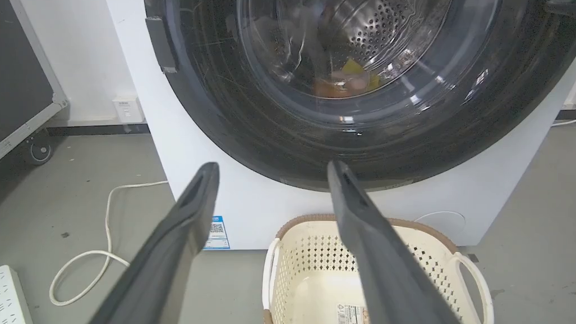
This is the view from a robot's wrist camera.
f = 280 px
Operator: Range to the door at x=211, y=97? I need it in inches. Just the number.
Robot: 13.8
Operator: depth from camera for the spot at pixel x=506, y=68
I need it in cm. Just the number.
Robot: 32.8
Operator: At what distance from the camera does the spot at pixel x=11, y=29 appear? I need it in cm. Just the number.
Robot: 75.2
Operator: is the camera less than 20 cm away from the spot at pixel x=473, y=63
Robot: no
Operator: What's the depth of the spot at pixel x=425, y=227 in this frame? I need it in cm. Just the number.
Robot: 48.7
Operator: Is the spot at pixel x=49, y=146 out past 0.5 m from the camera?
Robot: yes
